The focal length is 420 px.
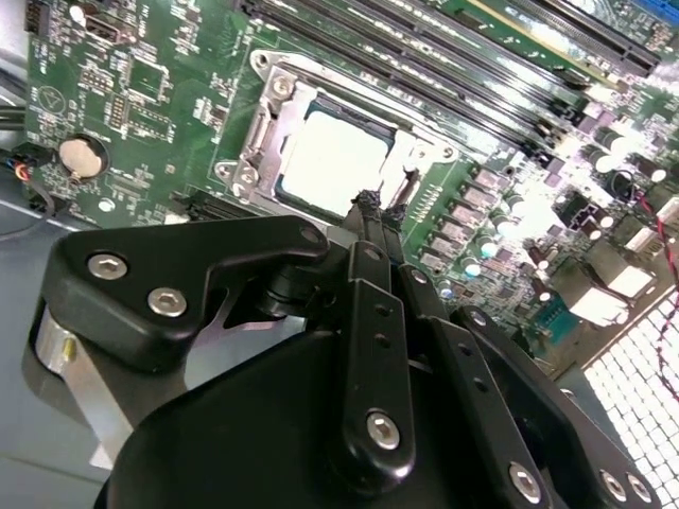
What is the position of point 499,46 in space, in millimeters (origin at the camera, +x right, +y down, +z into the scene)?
(66, -85, 171)

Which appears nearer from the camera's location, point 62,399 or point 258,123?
point 62,399

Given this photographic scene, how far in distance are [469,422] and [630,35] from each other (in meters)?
0.178

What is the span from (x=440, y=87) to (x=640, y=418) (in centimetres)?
17.0

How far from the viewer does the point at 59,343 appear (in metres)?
0.072

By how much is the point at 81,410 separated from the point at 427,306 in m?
0.079

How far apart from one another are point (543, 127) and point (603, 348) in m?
0.117

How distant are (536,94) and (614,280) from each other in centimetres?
9.6

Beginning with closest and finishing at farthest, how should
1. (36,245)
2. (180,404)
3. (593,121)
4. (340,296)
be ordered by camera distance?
(180,404) → (340,296) → (593,121) → (36,245)

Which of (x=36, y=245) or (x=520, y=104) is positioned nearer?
(x=520, y=104)

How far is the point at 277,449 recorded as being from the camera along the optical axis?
61 mm

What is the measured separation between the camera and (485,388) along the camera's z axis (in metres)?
0.083

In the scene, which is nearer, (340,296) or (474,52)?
(340,296)

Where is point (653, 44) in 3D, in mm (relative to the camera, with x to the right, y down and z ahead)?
(128, -84, 169)

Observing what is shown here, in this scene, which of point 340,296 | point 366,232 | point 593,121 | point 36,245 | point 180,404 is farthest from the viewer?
point 36,245

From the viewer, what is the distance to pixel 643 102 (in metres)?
0.183

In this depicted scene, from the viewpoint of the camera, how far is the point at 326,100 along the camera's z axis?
0.606 feet

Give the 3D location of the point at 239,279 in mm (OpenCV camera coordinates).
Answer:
(-22, 6, 96)

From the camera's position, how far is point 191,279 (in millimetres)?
78

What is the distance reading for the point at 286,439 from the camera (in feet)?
0.205

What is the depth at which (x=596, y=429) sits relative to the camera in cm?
9.1

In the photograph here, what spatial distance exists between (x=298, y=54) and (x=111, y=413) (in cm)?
15.8

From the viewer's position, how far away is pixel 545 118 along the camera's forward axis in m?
0.185
